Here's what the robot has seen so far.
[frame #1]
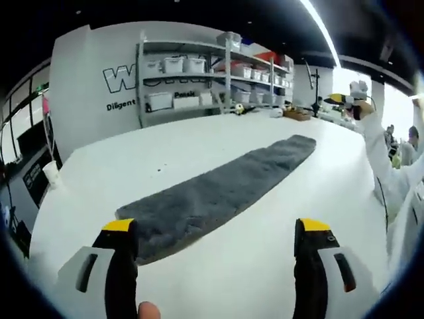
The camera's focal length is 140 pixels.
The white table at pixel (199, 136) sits 62cm from the camera.
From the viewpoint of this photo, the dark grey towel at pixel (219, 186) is 28cm away.
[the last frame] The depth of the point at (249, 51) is 233cm.
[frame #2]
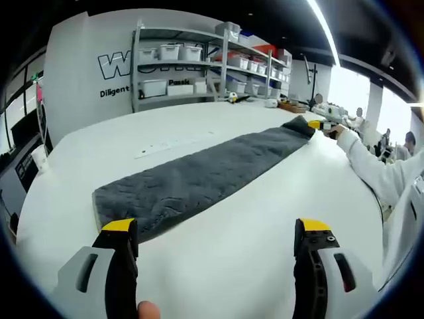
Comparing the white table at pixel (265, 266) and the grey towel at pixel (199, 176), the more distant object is the grey towel.
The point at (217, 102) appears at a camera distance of 108cm.
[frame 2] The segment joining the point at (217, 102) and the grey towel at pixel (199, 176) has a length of 97cm.
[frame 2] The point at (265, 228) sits 17cm from the camera.
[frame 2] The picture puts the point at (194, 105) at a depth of 94cm.
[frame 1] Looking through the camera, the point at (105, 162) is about 41cm away.
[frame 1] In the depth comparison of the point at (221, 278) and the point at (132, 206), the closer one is the point at (221, 278).
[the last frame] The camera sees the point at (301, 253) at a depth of 6cm.
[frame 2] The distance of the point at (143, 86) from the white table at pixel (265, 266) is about 227cm.
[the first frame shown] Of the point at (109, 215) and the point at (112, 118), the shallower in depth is the point at (109, 215).
